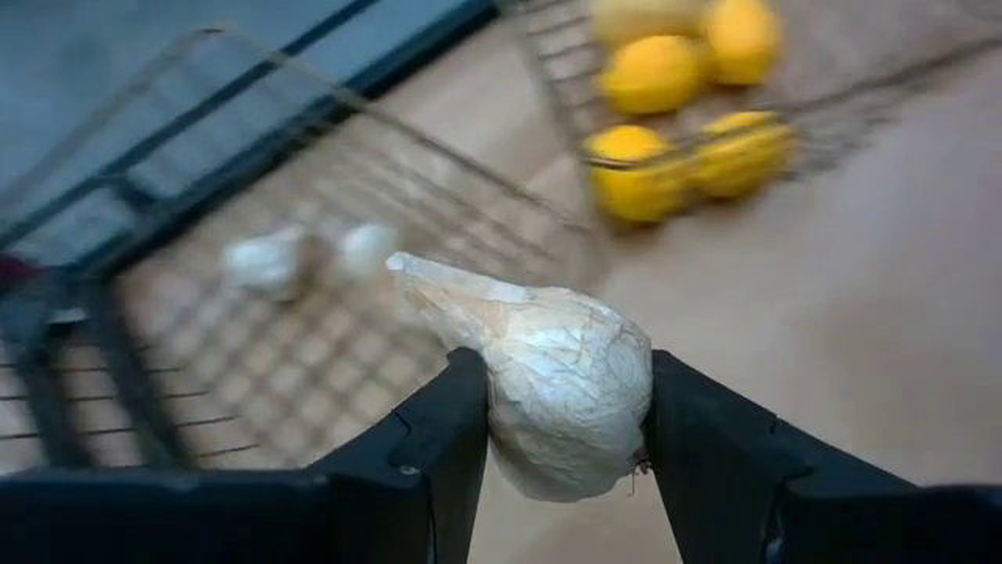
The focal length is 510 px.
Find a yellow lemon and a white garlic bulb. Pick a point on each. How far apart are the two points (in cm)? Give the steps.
Yellow lemon: at (652, 79), depth: about 34.7 cm
White garlic bulb: at (266, 260), depth: about 33.2 cm
Gap across the image: about 28.7 cm
Depth gap = 34.7 - 33.2 = 1.5 cm
Straight-line distance = sqrt(gap across the image^2 + depth gap^2) = sqrt(28.7^2 + 1.5^2) = 28.7 cm
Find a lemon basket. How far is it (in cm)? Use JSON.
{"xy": [857, 54], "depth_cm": 37.3}
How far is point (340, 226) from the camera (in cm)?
37.8
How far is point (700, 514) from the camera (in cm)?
7.4
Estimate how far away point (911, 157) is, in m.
0.338
